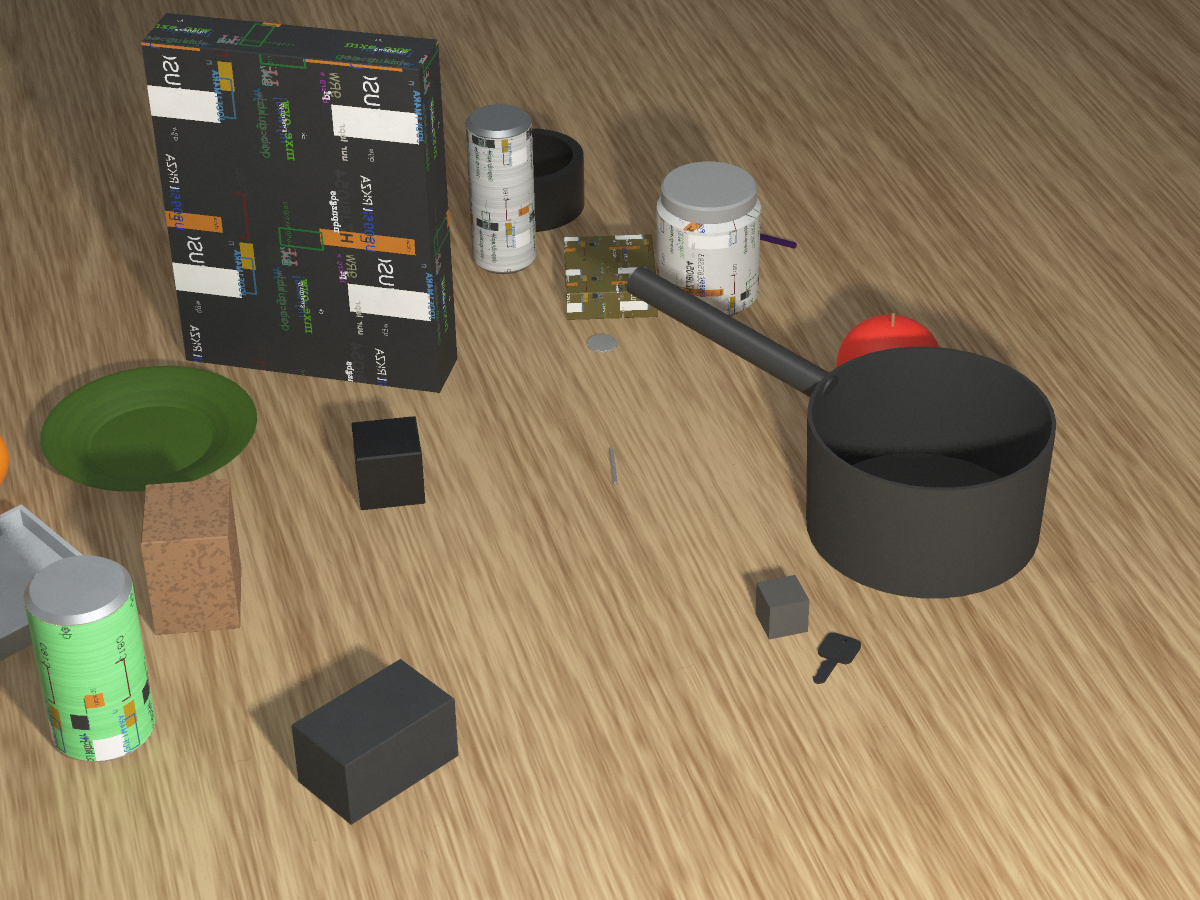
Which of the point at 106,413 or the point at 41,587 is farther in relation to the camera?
the point at 106,413

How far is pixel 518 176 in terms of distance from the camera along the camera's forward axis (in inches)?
75.87

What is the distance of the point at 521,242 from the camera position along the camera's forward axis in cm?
196.4

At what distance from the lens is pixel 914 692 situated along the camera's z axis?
1.56 metres

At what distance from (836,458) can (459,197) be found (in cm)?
59.3

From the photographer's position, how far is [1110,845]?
145.1 centimetres

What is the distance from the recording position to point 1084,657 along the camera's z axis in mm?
1589

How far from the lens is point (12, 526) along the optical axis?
170.9 cm

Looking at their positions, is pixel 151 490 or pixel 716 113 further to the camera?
pixel 716 113

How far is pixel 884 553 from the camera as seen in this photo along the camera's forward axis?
1.62 meters

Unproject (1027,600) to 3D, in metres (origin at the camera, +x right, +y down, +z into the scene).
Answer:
(0.292, 0.103, 1.636)

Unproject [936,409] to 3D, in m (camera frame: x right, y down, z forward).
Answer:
(0.245, -0.029, 1.743)

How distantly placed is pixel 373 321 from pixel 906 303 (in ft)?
1.43

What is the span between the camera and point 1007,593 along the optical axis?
164.3cm

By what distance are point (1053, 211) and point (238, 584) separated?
812 millimetres

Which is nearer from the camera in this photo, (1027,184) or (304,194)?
(304,194)

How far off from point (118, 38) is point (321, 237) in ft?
2.16
